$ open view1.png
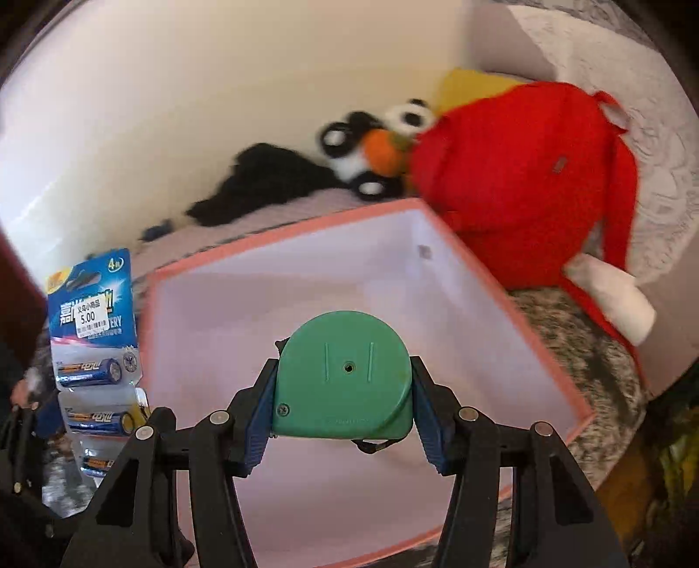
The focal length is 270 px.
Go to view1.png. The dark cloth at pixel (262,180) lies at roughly 0.531 meters from the camera.
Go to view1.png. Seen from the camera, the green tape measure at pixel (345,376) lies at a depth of 0.098 meters.
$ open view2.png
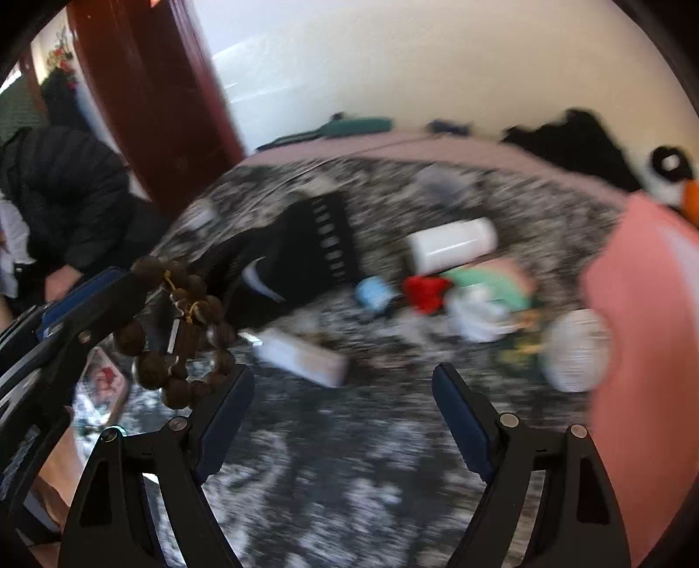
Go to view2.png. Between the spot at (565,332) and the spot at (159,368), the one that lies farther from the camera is the spot at (565,332).
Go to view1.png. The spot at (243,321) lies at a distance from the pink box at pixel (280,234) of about 0.144 meters.
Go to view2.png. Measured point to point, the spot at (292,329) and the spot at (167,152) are 1.536 meters apart.
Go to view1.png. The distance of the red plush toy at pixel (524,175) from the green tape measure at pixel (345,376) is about 0.387 meters.
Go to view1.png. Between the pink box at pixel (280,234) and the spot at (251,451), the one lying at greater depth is the pink box at pixel (280,234).
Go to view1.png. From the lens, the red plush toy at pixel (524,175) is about 0.293 meters away.
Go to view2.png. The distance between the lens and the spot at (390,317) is 0.234 meters.
